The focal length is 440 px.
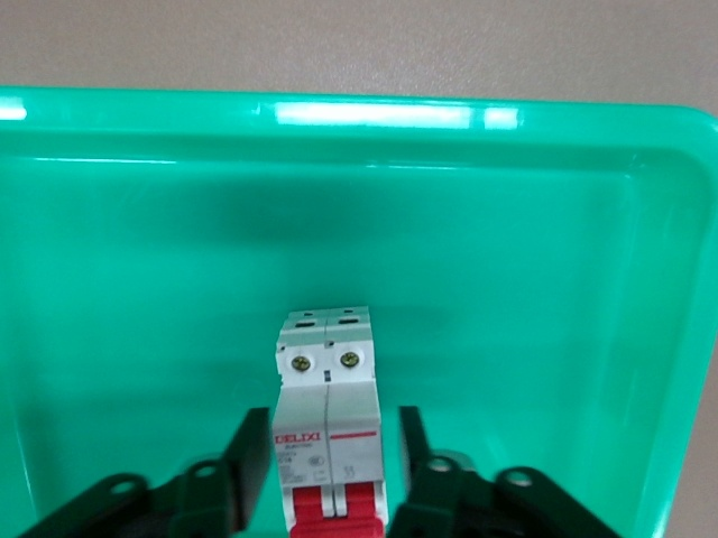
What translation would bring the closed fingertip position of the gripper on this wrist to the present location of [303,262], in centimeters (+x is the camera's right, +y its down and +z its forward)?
(-1.5, -6.3, 2.6)

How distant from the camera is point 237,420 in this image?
0.211m

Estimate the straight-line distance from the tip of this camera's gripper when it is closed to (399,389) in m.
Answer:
0.053

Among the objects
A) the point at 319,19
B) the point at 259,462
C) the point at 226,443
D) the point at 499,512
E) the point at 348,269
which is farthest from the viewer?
the point at 226,443

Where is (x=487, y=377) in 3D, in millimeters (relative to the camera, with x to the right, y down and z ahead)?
(60, 51, 207)

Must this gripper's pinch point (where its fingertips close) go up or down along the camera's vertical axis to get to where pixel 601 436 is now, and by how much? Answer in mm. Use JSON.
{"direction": "down", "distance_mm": 21}

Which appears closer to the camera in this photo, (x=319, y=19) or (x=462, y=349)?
(x=319, y=19)

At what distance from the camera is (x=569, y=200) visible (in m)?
0.184

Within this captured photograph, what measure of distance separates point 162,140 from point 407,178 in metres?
0.096

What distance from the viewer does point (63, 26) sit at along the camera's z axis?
163 millimetres

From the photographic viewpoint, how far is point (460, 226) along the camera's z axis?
0.613 ft

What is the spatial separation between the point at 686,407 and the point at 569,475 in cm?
7.2

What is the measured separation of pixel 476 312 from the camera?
198 millimetres

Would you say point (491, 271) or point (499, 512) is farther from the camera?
point (491, 271)

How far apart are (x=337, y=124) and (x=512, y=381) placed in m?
0.145

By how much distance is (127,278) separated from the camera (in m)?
0.190

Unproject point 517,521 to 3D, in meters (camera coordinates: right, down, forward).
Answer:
(0.036, 0.057, 0.098)

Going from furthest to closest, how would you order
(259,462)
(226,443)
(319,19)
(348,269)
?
(226,443)
(348,269)
(319,19)
(259,462)

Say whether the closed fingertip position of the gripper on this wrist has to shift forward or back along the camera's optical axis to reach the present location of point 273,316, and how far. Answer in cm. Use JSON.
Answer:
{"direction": "forward", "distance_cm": 3.3}

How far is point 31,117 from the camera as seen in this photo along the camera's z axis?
5.67 inches

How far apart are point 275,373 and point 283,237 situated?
66 millimetres

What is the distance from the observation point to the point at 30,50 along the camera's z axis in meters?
0.165

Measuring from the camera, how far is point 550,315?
0.653 ft

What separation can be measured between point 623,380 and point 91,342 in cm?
24.4

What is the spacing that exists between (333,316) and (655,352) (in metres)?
0.137

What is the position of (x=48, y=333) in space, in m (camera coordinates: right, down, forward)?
(-0.143, 0.029, 0.196)

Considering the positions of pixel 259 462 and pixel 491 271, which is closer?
pixel 259 462
